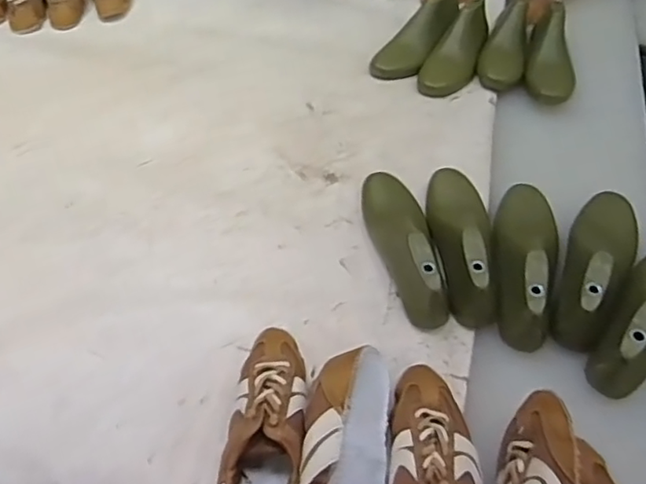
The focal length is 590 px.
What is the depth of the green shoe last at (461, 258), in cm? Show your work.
Opposite edges: (443, 168), (485, 327)
Physical size ≈ 21.4 cm
Apparent size = √((485 - 443)² + (327 - 168)²) = 164 px
Distance from the camera = focal length × physical size / apparent size = 590 × 21.4 / 164 = 77.0 cm
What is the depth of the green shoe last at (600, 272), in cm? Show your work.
Opposite edges: (615, 192), (577, 351)
Physical size ≈ 20.8 cm
Apparent size = √((615 - 577)² + (351 - 192)²) = 163 px
Distance from the camera = focal length × physical size / apparent size = 590 × 20.8 / 163 = 75.3 cm
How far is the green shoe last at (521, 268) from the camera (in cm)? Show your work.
Opposite edges: (524, 183), (524, 351)
Physical size ≈ 21.3 cm
Apparent size = 351 - 183 = 168 px
Distance from the camera = focal length × physical size / apparent size = 590 × 21.3 / 168 = 74.8 cm
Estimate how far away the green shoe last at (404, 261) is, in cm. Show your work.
Opposite edges: (372, 173), (443, 326)
Physical size ≈ 22.1 cm
Apparent size = √((443 - 372)² + (326 - 173)²) = 169 px
Distance from the camera = focal length × physical size / apparent size = 590 × 22.1 / 169 = 77.2 cm
